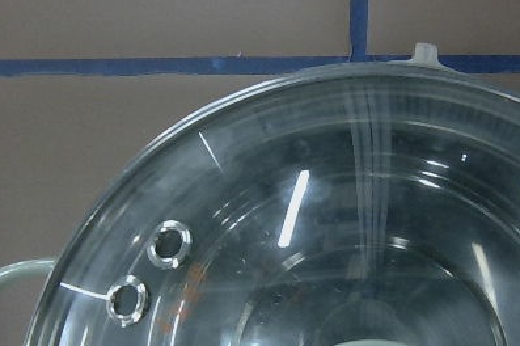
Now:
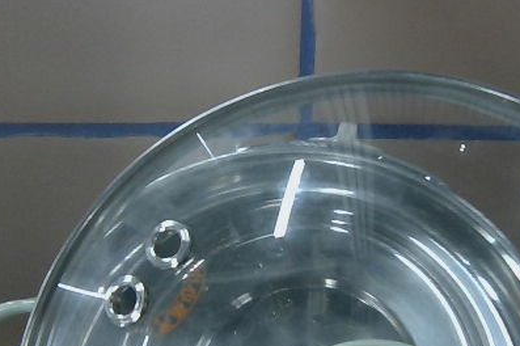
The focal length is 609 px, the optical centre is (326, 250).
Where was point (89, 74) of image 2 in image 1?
[108, 1]
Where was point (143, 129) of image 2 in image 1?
[170, 65]
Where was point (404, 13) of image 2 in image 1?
out of view
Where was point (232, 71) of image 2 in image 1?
out of view
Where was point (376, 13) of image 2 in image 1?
out of view
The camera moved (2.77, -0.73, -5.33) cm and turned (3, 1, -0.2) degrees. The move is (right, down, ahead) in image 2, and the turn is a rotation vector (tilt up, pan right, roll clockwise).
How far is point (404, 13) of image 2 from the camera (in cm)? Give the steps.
In image 1: out of view, so can't triangulate
Depth by eye ≈ 41.5 cm
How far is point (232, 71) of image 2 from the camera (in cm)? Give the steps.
In image 1: out of view, so can't triangulate
Depth by eye ≈ 41.7 cm
